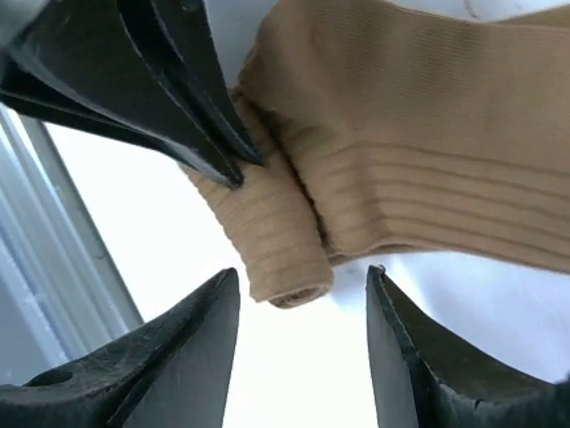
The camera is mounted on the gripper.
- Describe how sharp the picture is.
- Somewhat soft and slightly blurry.
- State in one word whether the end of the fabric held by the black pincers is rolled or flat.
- Rolled
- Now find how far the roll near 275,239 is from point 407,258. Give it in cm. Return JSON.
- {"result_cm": 5.3}
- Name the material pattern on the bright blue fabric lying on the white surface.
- The fabric is tan-brown, with ribbed lines.
